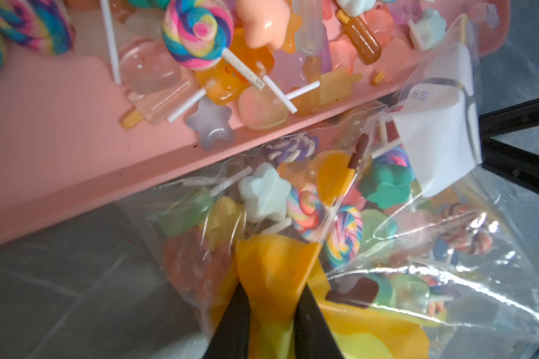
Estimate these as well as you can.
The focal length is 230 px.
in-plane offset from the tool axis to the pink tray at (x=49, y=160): Left: 83 millimetres; up: 49 millimetres.
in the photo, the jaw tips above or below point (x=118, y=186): Below.
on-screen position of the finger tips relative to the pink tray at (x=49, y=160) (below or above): Below.
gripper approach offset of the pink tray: 15 millimetres.
